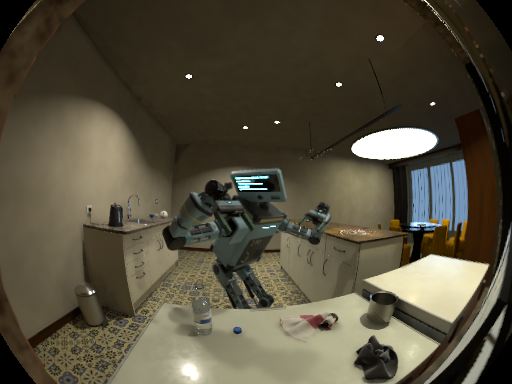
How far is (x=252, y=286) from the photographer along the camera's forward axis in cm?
126.2

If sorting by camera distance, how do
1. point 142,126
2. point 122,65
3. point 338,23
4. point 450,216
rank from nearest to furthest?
1. point 338,23
2. point 122,65
3. point 142,126
4. point 450,216

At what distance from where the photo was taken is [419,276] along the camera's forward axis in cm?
58.8

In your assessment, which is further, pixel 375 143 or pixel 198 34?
pixel 375 143

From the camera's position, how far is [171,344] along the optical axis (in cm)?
37.1

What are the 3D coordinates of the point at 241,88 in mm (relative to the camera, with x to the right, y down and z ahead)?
(-190, -1359, 2032)

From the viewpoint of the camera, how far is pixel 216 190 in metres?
0.661

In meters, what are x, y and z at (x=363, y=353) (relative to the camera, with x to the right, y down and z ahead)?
(0.308, 0.463, 0.281)

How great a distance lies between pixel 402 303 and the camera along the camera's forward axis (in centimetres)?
44.1

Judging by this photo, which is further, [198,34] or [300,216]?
[300,216]

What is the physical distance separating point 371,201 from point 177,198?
5.672m

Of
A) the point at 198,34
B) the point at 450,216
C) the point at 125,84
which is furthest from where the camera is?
the point at 450,216

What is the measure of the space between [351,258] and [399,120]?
2.768 meters

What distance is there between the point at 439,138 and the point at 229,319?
4.938m

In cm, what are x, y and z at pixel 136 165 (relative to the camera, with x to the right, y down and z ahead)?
(-187.9, -41.7, 230.5)

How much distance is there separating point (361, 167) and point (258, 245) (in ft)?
16.532

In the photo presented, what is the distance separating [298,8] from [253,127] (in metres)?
2.509

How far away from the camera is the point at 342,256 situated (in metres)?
1.249

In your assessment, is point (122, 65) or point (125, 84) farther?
point (125, 84)

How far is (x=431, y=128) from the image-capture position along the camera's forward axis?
2066mm

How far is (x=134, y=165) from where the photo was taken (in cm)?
224.3

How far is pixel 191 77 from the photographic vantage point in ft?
5.655

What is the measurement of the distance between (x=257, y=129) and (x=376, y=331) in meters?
3.487
